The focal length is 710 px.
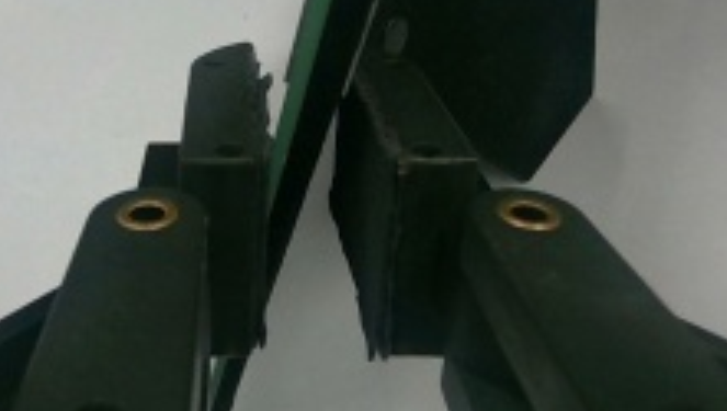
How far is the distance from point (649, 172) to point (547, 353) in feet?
0.60

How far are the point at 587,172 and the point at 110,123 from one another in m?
0.16

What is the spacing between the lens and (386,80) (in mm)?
102

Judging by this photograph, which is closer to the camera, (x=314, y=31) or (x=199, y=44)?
(x=314, y=31)

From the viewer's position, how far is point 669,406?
0.06 meters

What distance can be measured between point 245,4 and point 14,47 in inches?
3.69

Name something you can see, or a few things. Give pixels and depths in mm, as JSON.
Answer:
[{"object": "panel", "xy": [343, 24], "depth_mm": 84}]

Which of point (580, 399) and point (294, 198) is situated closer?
point (580, 399)

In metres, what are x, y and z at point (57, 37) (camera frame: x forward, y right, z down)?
(0.265, -0.122, -0.067)

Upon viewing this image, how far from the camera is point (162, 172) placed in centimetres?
9.2

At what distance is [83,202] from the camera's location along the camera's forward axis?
217 millimetres

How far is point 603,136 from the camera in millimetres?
239

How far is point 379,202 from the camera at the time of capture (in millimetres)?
87

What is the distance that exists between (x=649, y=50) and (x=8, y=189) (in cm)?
22.5

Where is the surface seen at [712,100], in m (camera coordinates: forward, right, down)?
(0.248, 0.111, -0.035)

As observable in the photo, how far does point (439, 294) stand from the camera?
0.09 metres

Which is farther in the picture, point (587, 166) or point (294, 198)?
point (587, 166)

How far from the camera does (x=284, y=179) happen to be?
0.10 metres
